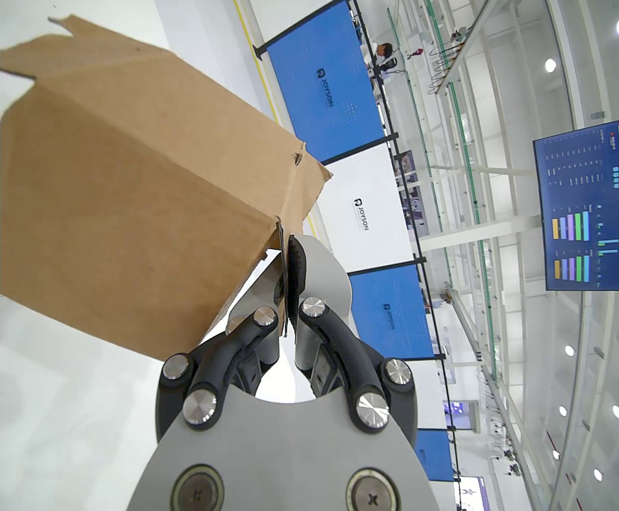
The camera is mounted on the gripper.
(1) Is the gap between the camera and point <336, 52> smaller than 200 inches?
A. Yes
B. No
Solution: A.
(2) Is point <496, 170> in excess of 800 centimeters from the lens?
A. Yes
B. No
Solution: B.
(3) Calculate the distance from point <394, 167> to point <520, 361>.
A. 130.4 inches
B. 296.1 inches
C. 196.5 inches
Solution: C.
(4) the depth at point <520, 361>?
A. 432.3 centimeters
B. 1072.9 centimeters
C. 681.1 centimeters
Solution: A.
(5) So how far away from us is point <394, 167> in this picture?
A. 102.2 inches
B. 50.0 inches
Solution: A.
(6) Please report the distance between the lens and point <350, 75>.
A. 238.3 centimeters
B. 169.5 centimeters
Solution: A.
